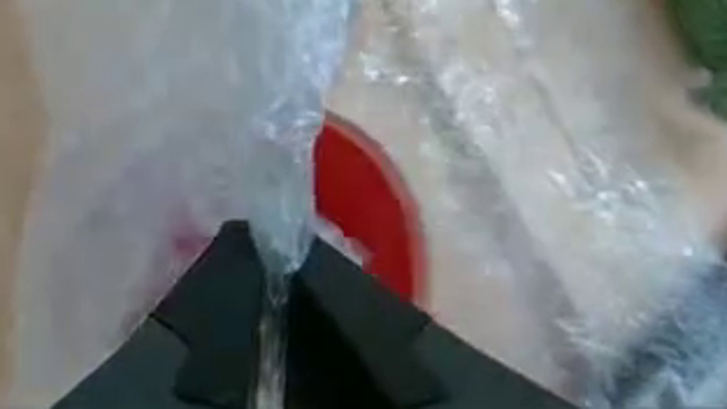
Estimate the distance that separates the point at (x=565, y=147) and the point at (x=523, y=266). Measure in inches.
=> 2.4 in.
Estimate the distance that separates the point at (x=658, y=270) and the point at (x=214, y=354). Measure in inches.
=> 14.7 in.
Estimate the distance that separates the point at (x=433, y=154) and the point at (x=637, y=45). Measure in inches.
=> 5.5 in.
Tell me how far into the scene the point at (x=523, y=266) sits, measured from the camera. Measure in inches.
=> 14.4 in.
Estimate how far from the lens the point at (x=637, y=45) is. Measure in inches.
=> 16.1 in.
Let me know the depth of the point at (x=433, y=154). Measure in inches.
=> 13.5 in.
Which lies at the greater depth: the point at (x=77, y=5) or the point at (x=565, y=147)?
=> The point at (x=565, y=147).
